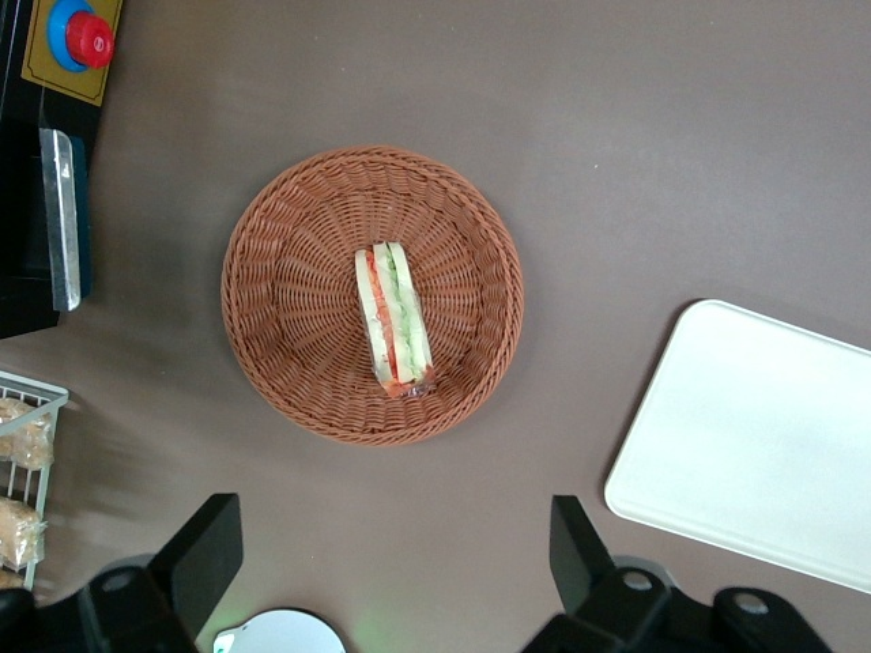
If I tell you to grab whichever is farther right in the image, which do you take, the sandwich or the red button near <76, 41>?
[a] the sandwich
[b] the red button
[a]

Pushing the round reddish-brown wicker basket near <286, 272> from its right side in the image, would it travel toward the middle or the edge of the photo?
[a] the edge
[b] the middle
[a]

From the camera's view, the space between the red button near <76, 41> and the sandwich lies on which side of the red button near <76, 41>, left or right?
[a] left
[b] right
[b]

